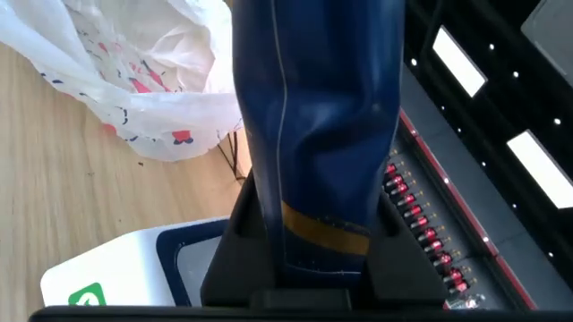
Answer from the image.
Where along the depth axis is point x=104, y=148, counting from the camera, in metres? Leave out the unit.
0.253
Point x=448, y=124 and point x=76, y=181: which of them is farther from the lens?
point x=448, y=124
In terms of depth, which comes first from the camera: point x=72, y=249 or point x=122, y=179?
point x=72, y=249
Identify the one closer to the camera: point x=230, y=116 or point x=159, y=265.
point x=159, y=265
how far away is point x=72, y=249 from point x=104, y=148
(Unit: metres) Leave out the unit.
0.101
How much is the distance from point x=76, y=181 to point x=448, y=124, in metres? Leave out the unit.
2.299
If you measured straight from point x=122, y=179 to point x=159, y=265 with a ruler, what would you get, in metres? Leave out the unit.
0.134
